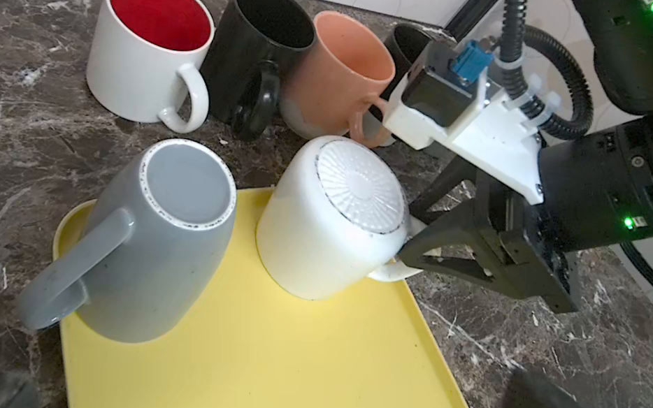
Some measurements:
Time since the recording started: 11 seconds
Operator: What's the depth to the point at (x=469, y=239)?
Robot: 0.290 m
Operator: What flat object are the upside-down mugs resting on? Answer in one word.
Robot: Tray
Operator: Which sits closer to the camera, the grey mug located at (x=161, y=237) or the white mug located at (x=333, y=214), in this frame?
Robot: the grey mug
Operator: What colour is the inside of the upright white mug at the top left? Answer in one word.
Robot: Red
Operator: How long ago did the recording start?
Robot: The recording started 11 seconds ago.
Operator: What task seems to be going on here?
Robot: A robot arm handling mugs
